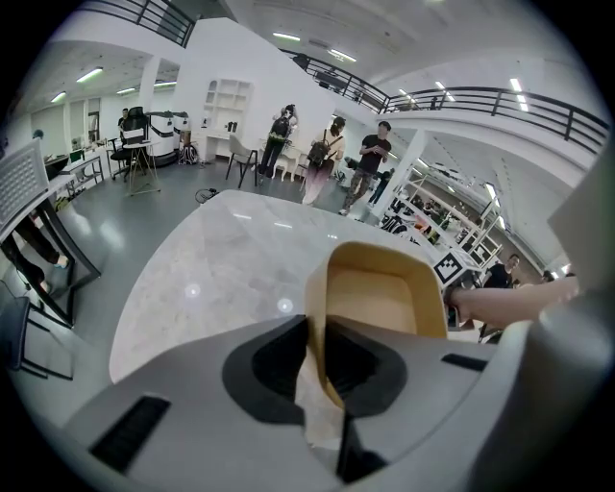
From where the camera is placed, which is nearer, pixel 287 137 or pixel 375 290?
pixel 375 290

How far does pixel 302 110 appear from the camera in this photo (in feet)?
7.907

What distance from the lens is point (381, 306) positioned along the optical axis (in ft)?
0.486

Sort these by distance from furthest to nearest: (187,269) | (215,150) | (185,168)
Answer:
(215,150), (185,168), (187,269)

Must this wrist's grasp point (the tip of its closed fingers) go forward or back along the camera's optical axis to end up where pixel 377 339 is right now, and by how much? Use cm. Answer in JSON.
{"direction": "back", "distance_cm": 4.5}

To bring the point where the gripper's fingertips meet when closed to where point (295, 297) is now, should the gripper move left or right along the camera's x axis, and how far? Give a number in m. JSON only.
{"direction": "left", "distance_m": 0.033}

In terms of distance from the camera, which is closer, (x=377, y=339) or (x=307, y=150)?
(x=377, y=339)

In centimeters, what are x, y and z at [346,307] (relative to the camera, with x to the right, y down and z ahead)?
(3.9, 6.4, 14.0)

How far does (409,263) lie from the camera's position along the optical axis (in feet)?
0.505

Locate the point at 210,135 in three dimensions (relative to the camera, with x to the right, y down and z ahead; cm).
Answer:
(-194.7, -220.0, 216.2)

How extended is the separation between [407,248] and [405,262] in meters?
0.667

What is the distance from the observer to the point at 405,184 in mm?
2813

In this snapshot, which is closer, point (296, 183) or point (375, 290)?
point (375, 290)

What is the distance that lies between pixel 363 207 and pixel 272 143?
261.2 centimetres

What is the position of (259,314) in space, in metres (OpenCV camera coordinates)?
(-0.081, 0.116, 0.224)

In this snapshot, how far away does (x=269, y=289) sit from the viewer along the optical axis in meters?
0.267

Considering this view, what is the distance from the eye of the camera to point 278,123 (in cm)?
209.8

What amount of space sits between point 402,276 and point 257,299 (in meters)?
0.232

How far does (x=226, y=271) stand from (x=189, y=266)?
0.239ft

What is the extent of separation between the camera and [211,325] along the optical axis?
7.06 inches

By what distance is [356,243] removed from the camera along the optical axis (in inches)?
5.46

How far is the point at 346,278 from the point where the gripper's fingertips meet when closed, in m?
0.056

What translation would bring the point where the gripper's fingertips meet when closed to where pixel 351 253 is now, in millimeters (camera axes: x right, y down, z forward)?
(35, -46, 34)

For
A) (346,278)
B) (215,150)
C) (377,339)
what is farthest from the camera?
(215,150)

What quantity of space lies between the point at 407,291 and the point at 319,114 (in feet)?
12.298

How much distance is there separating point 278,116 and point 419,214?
3.295 meters

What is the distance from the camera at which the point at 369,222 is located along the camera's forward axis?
2932mm
